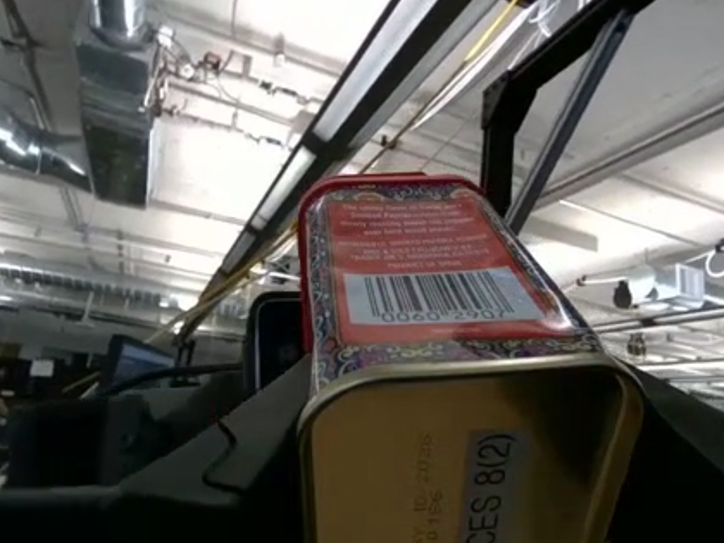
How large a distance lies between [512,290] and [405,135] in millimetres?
3007

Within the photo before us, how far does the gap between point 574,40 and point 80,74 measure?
104.98 inches

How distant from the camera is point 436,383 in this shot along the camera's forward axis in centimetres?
7.3

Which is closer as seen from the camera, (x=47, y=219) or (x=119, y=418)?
(x=119, y=418)

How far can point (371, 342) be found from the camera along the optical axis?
3.13 inches

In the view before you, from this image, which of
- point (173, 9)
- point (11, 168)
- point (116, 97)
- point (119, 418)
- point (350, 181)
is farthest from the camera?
point (11, 168)

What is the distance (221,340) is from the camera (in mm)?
4413

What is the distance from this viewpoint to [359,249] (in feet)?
0.333

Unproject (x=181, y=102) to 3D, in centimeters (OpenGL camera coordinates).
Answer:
(-96.1, 90.6, -306.5)

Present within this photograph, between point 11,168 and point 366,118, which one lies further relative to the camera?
point 11,168

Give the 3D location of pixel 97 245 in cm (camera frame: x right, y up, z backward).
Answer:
(-226.5, 22.1, -494.3)

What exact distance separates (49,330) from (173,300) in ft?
3.454

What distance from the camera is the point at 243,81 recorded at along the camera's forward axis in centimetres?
284.1

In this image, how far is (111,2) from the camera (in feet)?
7.701

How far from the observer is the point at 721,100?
2335mm

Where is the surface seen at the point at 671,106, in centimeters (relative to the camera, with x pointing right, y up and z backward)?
(142.1, 76.0, -246.5)

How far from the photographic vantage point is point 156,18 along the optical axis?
100.97 inches

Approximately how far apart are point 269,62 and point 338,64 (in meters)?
0.339

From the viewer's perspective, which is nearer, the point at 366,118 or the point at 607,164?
the point at 366,118

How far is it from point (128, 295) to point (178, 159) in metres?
2.045

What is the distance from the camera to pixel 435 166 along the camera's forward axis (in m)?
3.233

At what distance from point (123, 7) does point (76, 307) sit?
344.5 centimetres

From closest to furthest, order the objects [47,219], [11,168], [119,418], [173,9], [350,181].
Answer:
[350,181]
[119,418]
[173,9]
[11,168]
[47,219]
